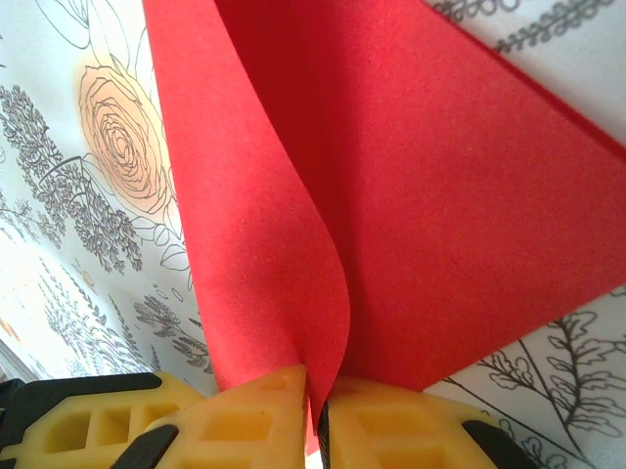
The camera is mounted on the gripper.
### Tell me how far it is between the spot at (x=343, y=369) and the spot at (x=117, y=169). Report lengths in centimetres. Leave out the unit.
8.2

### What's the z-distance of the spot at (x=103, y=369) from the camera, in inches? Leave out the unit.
8.7

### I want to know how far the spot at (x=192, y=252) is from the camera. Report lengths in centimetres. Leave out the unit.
9.4

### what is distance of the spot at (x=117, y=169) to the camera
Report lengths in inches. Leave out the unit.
4.2

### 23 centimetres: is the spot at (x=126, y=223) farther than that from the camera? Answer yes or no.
No.

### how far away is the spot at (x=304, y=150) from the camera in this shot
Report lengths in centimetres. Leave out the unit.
6.3

